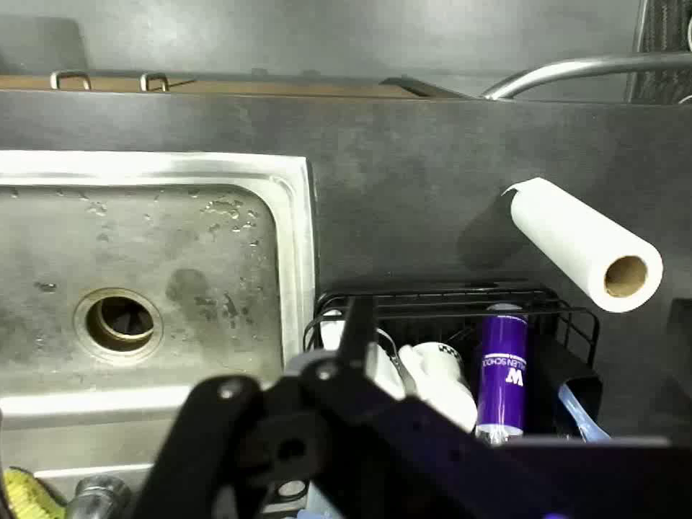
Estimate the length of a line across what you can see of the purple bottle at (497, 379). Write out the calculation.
Actual size ≈ 4.4 cm
Edges: (481, 378), (524, 381)
Size in the image = √((524 - 481)² + (381 - 378)²) = 43 px
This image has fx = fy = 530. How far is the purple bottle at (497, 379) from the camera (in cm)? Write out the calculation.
Distance from the camera = focal length · actual size / size in the image = 530 · 4.4 / 43 = 54.2 cm
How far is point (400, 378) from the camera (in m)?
0.547
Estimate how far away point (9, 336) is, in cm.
70.3
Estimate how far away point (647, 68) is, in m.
0.682
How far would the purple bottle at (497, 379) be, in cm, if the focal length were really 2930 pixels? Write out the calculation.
Distance from the camera = focal length · actual size / size in the image = 2930 · 4.4 / 43 = 299.8 cm
